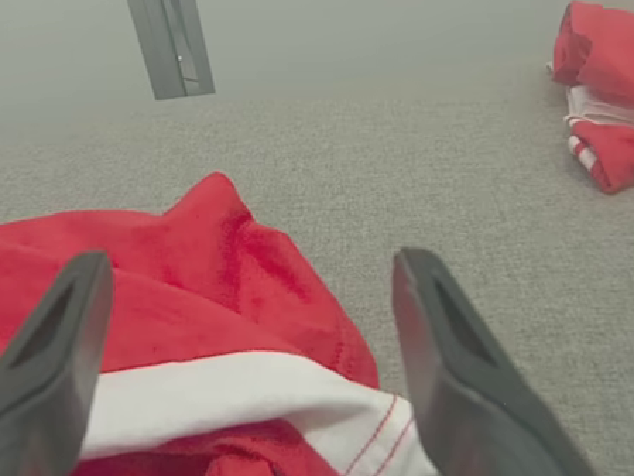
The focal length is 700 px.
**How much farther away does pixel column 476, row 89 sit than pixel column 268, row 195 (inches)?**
3.6

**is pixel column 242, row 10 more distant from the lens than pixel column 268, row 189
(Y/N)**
Y

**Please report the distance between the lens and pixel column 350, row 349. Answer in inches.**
8.6

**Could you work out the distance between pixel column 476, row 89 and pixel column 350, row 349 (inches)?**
10.0

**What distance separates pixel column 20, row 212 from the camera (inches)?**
13.9

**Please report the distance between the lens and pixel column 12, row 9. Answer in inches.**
28.9

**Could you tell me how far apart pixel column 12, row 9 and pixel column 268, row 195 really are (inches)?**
22.1

